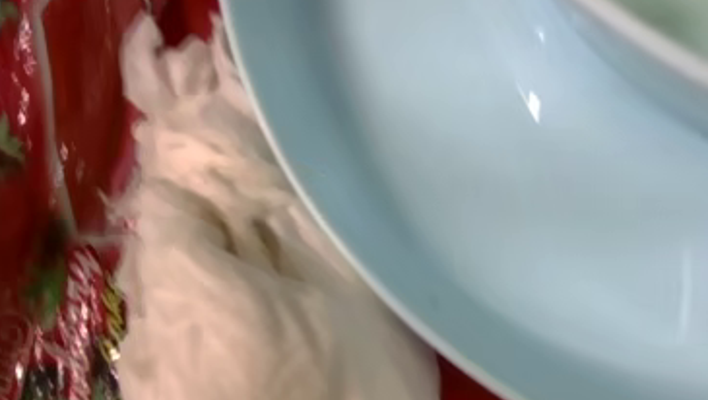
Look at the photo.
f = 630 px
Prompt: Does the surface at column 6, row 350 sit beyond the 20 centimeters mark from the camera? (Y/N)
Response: N

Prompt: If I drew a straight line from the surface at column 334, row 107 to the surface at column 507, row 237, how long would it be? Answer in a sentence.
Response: Measured point to point, the surface at column 334, row 107 and the surface at column 507, row 237 are 3.2 centimeters apart.

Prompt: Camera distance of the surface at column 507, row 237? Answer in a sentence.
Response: The range from the camera to the surface at column 507, row 237 is 9.2 centimeters.

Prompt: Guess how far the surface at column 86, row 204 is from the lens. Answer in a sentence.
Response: The distance between the lens and the surface at column 86, row 204 is 11.3 centimeters.

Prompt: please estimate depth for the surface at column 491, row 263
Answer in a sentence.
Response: Along the camera's viewing axis, the surface at column 491, row 263 is 9.1 centimeters out.

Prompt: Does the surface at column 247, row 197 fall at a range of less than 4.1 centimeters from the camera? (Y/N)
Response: N

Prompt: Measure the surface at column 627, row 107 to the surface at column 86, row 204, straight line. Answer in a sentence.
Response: The distance from the surface at column 627, row 107 to the surface at column 86, row 204 is 9.2 centimeters.

